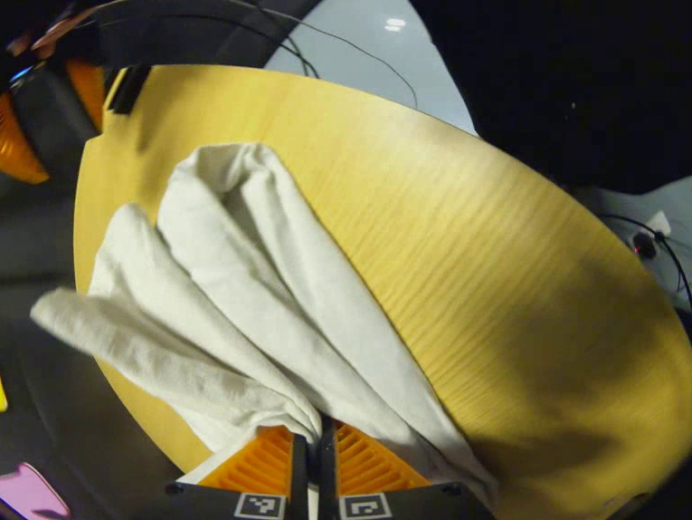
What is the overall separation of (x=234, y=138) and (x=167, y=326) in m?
0.132

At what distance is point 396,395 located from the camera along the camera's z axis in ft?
0.388

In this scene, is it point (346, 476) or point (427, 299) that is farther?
point (427, 299)

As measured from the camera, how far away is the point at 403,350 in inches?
4.78

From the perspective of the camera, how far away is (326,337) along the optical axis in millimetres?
126

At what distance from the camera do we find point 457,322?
0.112 meters

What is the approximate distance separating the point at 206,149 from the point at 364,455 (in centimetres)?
16.5

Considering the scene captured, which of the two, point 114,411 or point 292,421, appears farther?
point 114,411

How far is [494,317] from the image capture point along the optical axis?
10.5 centimetres

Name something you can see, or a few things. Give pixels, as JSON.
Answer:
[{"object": "wooden table", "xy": [506, 301]}]

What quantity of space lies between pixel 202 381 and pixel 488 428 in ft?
0.468

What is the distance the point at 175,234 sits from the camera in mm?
128

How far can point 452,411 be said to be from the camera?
0.380 ft

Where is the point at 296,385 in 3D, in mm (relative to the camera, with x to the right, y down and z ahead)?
(-22, 66, 121)

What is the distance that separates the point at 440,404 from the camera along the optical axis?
119mm

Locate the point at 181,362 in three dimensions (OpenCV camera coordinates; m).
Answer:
(-0.079, 0.055, 0.114)

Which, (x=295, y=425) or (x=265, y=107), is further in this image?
(x=265, y=107)

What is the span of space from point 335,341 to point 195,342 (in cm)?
7.1
